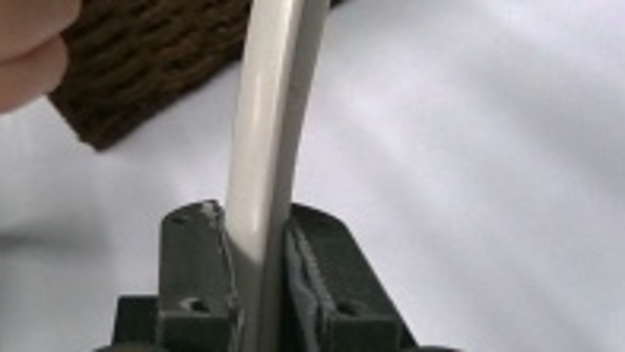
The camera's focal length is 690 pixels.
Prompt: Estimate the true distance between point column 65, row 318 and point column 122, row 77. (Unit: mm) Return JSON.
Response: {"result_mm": 114}

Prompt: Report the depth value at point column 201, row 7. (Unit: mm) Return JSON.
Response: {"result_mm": 311}

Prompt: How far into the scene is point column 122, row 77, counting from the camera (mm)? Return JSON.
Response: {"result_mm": 310}

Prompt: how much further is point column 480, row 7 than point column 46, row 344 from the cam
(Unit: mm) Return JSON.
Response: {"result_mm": 44}

